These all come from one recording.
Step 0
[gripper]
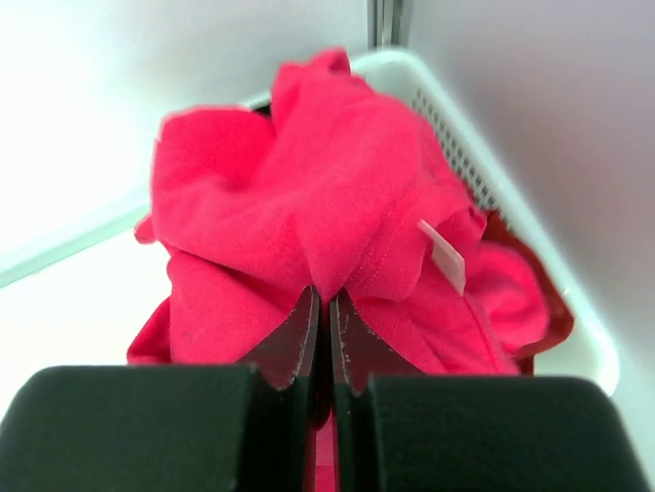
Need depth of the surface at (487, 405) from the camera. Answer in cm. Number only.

3.2

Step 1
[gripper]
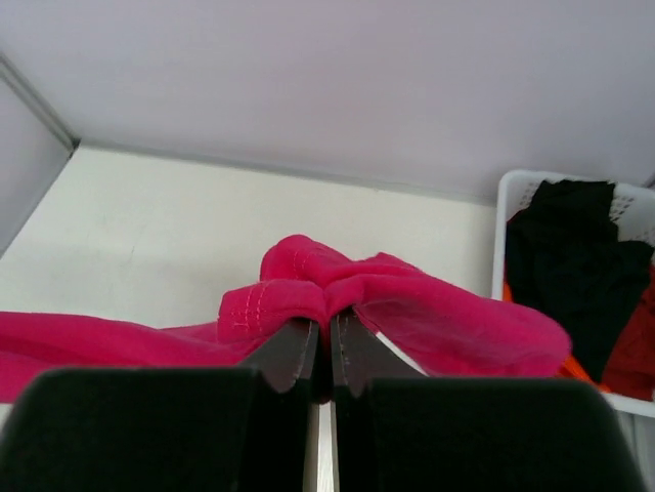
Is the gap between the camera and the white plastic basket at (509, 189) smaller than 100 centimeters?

yes

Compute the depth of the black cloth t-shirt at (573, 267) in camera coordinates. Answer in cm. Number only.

52.3

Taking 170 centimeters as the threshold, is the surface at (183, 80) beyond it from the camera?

no

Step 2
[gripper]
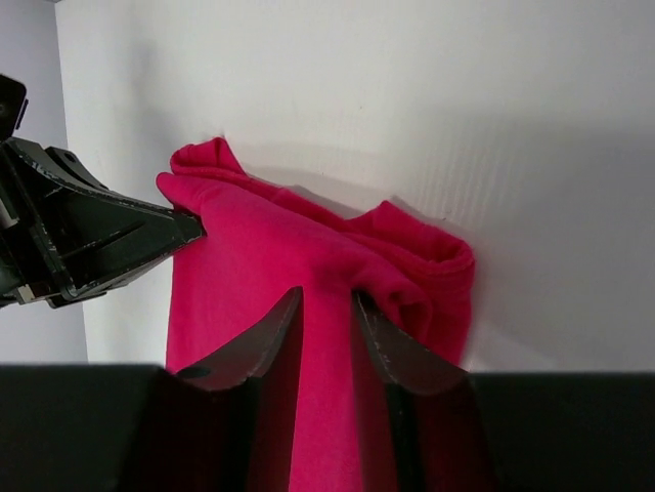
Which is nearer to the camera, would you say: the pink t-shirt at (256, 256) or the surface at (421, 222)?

surface at (421, 222)

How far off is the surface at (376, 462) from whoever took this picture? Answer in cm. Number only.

7.2

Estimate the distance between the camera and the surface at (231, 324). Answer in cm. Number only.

22.3

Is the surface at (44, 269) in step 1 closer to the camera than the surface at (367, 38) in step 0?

no

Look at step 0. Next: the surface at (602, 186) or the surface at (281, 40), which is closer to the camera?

surface at (602, 186)

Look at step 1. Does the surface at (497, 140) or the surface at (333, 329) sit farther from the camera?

surface at (497, 140)

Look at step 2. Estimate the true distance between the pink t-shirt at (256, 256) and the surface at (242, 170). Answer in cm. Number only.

7.2

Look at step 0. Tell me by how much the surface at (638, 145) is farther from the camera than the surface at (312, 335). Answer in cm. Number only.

11.1

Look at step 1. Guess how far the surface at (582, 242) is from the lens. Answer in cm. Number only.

56.5

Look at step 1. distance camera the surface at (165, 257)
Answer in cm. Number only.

75.0

